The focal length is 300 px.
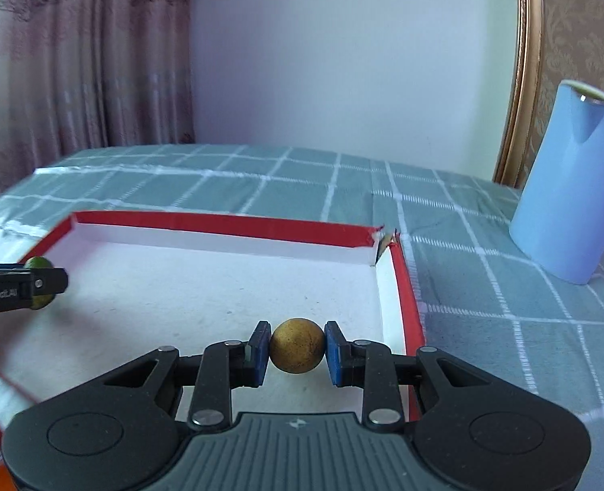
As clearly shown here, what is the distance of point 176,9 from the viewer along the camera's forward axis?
0.899 m

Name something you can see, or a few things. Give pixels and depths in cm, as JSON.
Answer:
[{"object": "brown ball-shaped fruit", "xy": [297, 346], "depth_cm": 12.2}]

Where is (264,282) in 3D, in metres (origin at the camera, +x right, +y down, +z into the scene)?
(-0.029, 0.028, 0.230)

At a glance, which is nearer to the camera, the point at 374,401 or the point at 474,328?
the point at 374,401

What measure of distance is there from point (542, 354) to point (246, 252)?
26.8 centimetres

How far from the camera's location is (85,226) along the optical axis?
0.257m

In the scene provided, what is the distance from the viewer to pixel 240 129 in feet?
3.795

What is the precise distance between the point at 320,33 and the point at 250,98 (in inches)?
15.02

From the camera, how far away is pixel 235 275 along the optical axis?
23.4cm

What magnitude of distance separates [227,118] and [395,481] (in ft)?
4.242

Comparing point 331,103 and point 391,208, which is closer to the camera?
point 391,208

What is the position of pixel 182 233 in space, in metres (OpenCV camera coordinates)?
(-0.106, -0.012, 0.254)

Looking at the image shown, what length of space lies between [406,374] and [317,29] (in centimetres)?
108.6

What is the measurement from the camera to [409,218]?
13.34 inches

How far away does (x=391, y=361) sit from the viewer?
81 millimetres

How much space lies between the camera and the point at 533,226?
0.290 meters

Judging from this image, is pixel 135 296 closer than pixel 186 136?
Yes

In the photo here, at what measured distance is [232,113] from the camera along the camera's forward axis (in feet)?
3.719
